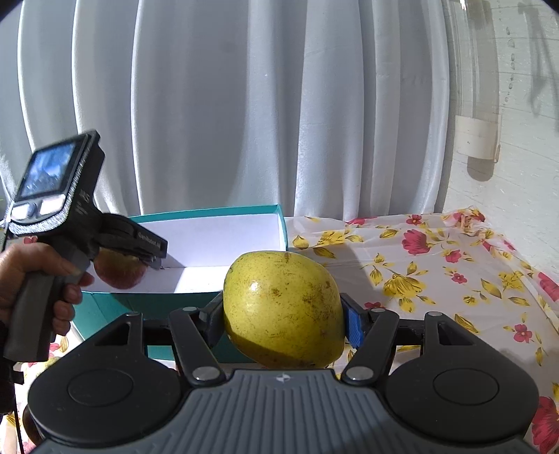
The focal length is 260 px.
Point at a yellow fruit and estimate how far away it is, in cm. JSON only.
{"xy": [283, 307], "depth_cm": 10.0}
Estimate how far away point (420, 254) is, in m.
0.450
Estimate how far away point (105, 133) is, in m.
0.406
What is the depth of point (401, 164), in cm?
58.5
